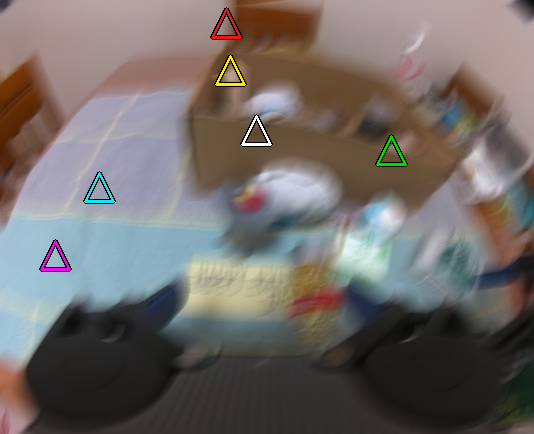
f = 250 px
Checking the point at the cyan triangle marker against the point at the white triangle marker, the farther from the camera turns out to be the point at the cyan triangle marker.
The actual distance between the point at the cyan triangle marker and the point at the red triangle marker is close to 1039 millimetres.
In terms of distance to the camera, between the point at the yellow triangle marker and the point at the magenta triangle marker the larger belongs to the point at the yellow triangle marker.
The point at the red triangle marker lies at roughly 839 millimetres from the camera.
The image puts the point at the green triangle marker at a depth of 206 millimetres.
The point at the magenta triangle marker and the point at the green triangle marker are 363 millimetres apart.
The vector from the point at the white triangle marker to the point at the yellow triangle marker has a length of 181 millimetres.
